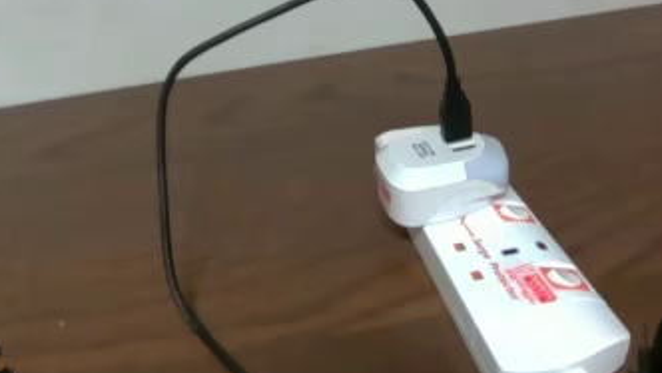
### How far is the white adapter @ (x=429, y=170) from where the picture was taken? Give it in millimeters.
353 mm.

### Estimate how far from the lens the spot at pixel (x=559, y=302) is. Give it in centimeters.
29.8 cm.

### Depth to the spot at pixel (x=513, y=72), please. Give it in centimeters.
55.5 cm.

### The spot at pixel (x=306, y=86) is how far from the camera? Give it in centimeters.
56.0 cm.

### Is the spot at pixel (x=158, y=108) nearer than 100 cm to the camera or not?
Yes.

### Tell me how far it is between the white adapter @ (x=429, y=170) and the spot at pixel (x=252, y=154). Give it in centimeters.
16.5 cm.

